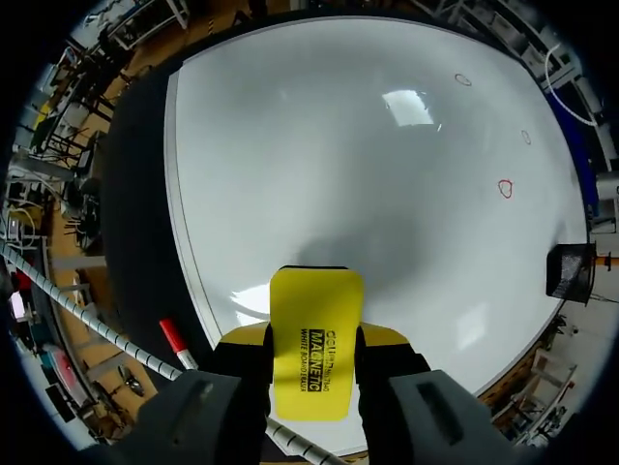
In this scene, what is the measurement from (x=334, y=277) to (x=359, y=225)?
0.072 m

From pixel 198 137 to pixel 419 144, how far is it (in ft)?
0.696

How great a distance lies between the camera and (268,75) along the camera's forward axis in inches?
6.39

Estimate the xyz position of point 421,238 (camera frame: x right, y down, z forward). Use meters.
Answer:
(0.090, 0.001, 0.155)

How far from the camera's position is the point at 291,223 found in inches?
6.17

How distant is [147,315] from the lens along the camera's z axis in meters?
0.161

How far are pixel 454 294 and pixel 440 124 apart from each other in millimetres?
170

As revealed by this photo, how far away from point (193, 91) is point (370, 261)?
0.267m

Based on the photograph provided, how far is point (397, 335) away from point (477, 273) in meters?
0.141

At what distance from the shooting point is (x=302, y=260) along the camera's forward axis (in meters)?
0.156

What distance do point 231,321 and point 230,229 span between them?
0.079 metres

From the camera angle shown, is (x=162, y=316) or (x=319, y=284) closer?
(x=319, y=284)

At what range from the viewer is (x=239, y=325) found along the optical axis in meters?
0.155

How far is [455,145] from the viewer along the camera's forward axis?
15.7 centimetres

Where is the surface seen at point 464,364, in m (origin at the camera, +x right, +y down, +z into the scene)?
(0.172, 0.145, 0.150)

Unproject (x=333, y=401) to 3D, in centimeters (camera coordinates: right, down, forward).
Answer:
(1.0, 9.1, 8.6)

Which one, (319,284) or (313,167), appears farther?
(313,167)

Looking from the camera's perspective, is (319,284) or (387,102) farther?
(387,102)

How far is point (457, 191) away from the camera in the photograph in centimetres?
15.6

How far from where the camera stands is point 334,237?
15.6cm

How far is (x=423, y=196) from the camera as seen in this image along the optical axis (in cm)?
15.6
